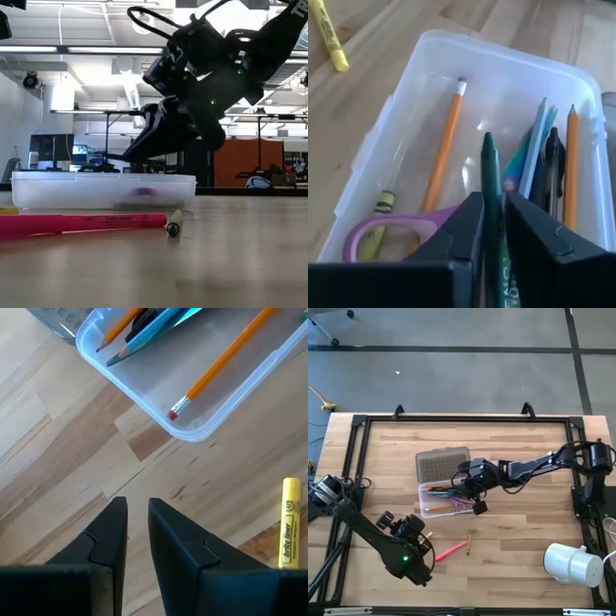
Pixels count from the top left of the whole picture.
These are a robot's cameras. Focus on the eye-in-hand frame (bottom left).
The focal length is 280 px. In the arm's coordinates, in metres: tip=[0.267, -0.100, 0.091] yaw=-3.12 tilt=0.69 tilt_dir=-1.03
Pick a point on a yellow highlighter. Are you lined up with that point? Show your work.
Yellow highlighter: at (289, 521)
Going straight down, the gripper lands at: (182, 520)
Error right in the picture: about 0.064 m
Error up in the picture: about -0.001 m
Picture right, in the arm's axes = (cos(yaw), sin(yaw)) = (cos(-3.12), sin(-3.12)) = (-1.000, -0.022)
Picture up, in the arm's axes = (-sin(yaw), cos(yaw)) = (0.022, -1.000)
Move = error right * picture right + error up * picture up = 0.064 * (-1.000, -0.022) + (-0.001) * (0.022, -1.000) = (-0.064, 0.000) m
Goal = tip + move = (0.267, -0.100) + (-0.064, 0.000) = (0.203, -0.100) m
Length of the move = sqrt((-0.064)^2 + 0.000^2) = 0.064 m
Lined up (within 0.02 m)? 0.064 >= 0.02, so no
